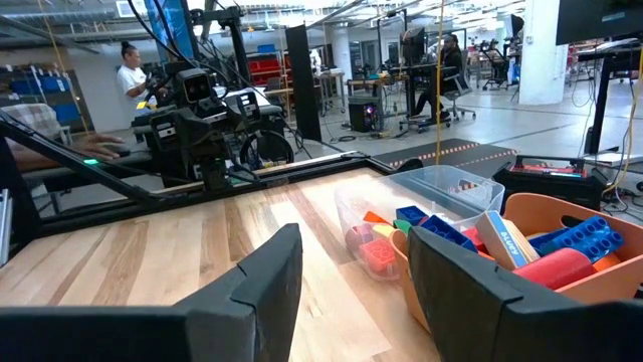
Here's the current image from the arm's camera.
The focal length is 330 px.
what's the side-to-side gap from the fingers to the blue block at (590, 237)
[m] 0.230 m right
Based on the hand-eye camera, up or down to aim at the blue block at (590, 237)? down
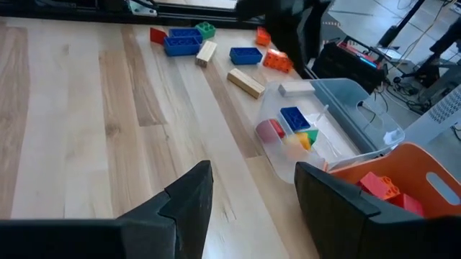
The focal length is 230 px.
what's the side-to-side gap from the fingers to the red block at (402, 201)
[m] 0.222 m right
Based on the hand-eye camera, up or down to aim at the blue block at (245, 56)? up
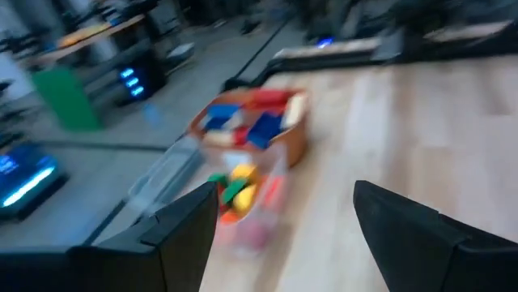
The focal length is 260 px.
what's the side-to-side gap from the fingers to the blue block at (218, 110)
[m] 0.094 m left
